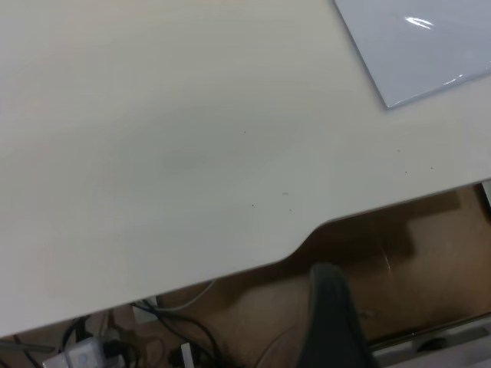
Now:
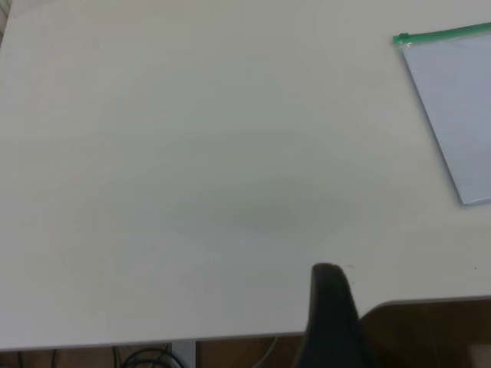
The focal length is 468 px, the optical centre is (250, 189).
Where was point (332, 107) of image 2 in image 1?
[240, 21]
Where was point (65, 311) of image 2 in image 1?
out of view
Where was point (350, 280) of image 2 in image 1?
[287, 208]
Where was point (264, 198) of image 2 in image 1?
[184, 138]
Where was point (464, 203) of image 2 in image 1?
[388, 107]
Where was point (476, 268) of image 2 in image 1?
[406, 172]
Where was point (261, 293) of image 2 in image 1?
[199, 238]
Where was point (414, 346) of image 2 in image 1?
[356, 233]
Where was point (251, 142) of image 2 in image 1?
[158, 76]
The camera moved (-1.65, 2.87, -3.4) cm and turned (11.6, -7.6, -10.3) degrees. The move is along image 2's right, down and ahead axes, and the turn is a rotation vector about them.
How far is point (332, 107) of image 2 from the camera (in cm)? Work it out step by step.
Same point in image 1: (240, 21)
Lens distortion: small
Without the rotation = (240, 21) rotated by (-11.6, 7.6, 10.3) degrees = (322, 127)
Parallax in y = 127 − 107 = 20 px
Pixels from centre = 127 − 189 = -62 px
Depth = (focal length × move down − pixels from centre × move ahead) ÷ parallax = (468 × 2.87 − (-62) × (-3.4)) ÷ 20 = (1343.16 − 210.8) ÷ 20 = 1132.36 ÷ 20 = 56.6 cm
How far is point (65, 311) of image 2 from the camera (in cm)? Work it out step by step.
Same point in image 1: out of view, so can't triangulate
Estimated depth ≈ 46.5 cm
